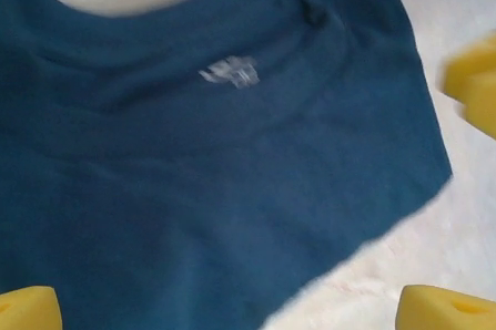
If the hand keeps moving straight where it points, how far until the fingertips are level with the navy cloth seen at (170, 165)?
It's 9.0 cm.

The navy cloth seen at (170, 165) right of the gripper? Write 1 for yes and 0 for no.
0

